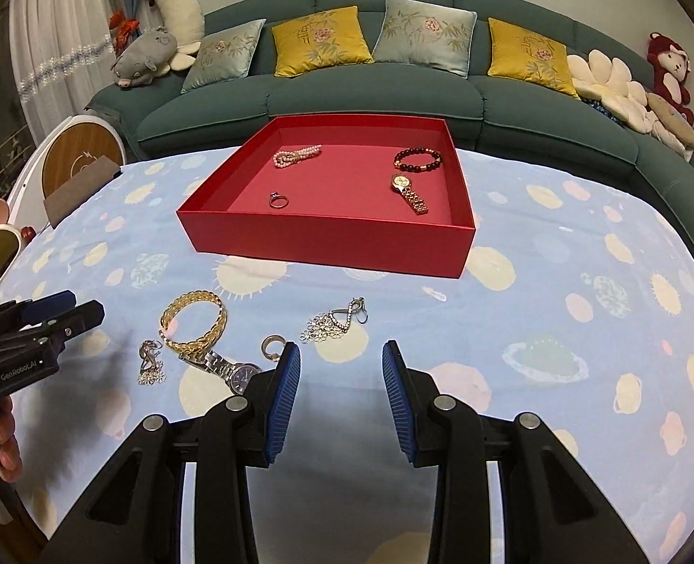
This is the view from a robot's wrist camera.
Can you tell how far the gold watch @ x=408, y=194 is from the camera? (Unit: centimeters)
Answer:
About 27.9 cm.
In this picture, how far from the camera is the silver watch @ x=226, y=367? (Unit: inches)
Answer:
Roughly 6.8 in.
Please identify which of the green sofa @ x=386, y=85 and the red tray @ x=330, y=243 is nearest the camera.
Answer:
I'd say the red tray.
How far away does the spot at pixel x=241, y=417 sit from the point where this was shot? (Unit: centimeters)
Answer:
Maybe 6.9 cm.
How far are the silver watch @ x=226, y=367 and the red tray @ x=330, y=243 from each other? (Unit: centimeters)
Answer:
Around 11.4 cm.
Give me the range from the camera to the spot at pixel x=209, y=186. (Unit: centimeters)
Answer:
Its depth is about 25.4 cm.
